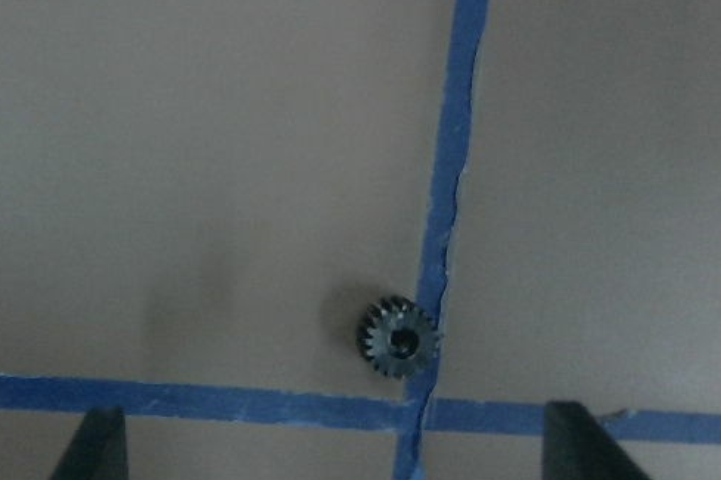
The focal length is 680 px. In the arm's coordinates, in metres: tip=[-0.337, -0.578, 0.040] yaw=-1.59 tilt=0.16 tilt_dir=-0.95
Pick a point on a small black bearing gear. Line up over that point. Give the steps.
Small black bearing gear: pixel (398, 339)
Where the gripper would land: (303, 368)
Gap right in the picture ≈ 0.027 m
Gap up in the picture ≈ 0.009 m
Picture right, in the arm's axes = (cos(yaw), sin(yaw)) = (cos(-1.59), sin(-1.59)) = (-0.019, -1.000)
Picture up, in the arm's axes = (-sin(yaw), cos(yaw)) = (1.000, -0.019)
Move = gap right × picture right + gap up × picture up = 0.027 × (-0.019, -1.000) + 0.009 × (1.000, -0.019) = (0.008, -0.027) m
New position = tip + move = (-0.337, -0.578) + (0.008, -0.027) = (-0.329, -0.605) m
Length of the move = √(0.008² + (-0.027)²) = 0.028 m
Lined up already (within 0.02 m)? 0.028 ≥ 0.02, so no
